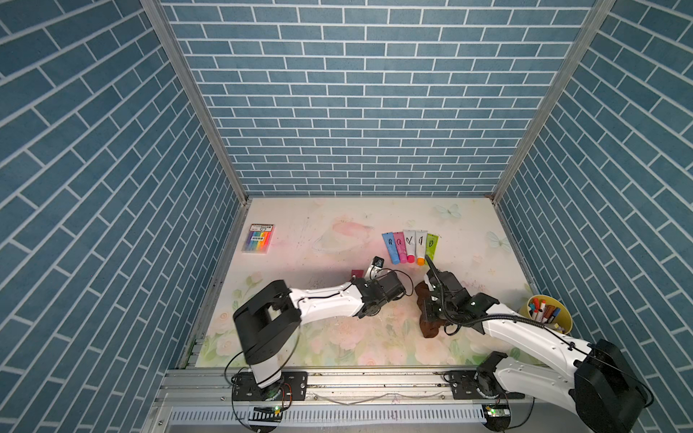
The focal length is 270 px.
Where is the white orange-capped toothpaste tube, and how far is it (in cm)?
(421, 236), 107.4 cm
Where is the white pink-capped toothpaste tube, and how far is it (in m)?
(409, 235), 1.083 m
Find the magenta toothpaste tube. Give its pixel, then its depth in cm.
(399, 236), 108.7 cm
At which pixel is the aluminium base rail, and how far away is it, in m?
(335, 401), 0.734 m
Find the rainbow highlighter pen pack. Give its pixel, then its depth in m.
(258, 240), 1.063 m
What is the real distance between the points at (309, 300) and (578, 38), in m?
1.036
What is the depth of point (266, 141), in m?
1.045
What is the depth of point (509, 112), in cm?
95.9
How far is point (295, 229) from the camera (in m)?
1.112
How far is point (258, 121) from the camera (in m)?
0.977
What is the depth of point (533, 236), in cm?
102.1
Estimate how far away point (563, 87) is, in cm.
86.3
